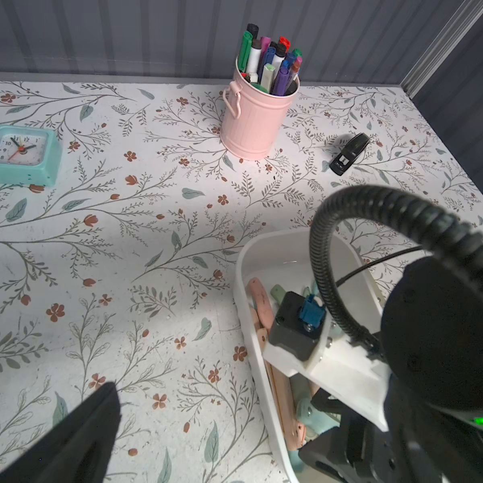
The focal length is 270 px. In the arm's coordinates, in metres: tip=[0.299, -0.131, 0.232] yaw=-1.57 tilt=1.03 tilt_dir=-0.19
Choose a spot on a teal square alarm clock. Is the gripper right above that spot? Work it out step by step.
Teal square alarm clock: at (21, 159)
Where the gripper would land: (188, 406)
Gap right in the image: about -0.217 m
Gap up in the image: about 0.230 m
Image right, in the arm's axes = (cos(yaw), sin(yaw)) = (cos(-1.57), sin(-1.57)) = (0.001, -1.000)
Image up, in the arm's axes = (-sin(yaw), cos(yaw)) = (1.000, 0.001)
Move = gap right * image right + gap up * image up = -0.217 * (0.001, -1.000) + 0.230 * (1.000, 0.001) = (0.230, 0.217) m
Target = tip + move = (0.299, -0.131) + (0.230, 0.217) = (0.529, 0.086) m
Length of the move = sqrt(0.230^2 + 0.217^2) = 0.316 m
Lined up (within 0.02 m)? 0.316 >= 0.02, so no
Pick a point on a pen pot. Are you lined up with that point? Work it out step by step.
Pen pot: at (255, 113)
Where the gripper would land: (188, 406)
Gap right in the image: about 0.046 m
Gap up in the image: about 0.330 m
Image right, in the arm's axes = (cos(yaw), sin(yaw)) = (cos(-1.57), sin(-1.57)) = (0.001, -1.000)
Image up, in the arm's axes = (-sin(yaw), cos(yaw)) = (1.000, 0.001)
Move = gap right * image right + gap up * image up = 0.046 * (0.001, -1.000) + 0.330 * (1.000, 0.001) = (0.330, -0.046) m
Target = tip + move = (0.299, -0.131) + (0.330, -0.046) = (0.629, -0.177) m
Length of the move = sqrt(0.330^2 + (-0.046)^2) = 0.333 m
Lined up (within 0.02 m)? 0.333 >= 0.02, so no
